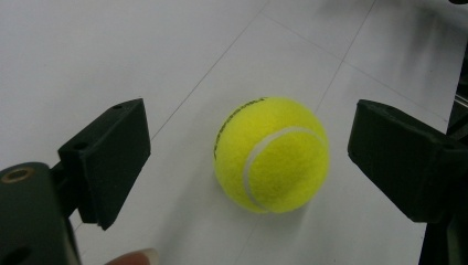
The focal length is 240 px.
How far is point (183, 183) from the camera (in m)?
0.16
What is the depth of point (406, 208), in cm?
7.1
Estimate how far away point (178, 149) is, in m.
0.17
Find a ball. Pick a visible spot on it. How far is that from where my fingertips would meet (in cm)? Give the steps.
Where the fingertips would meet: pixel (244, 122), depth: about 10.8 cm
Ball: pixel (270, 154), depth: about 11.3 cm
Forward = object depth - fingertip depth = 11.3 - 10.8 = 0.5 cm
Right of the fingertips: about 1.3 cm
Down from the fingertips: about 1.5 cm
Straight-line distance = sqrt(forward^2 + right^2 + down^2) = sqrt(0.5^2 + 1.3^2 + 1.5^2) = 2.0 cm
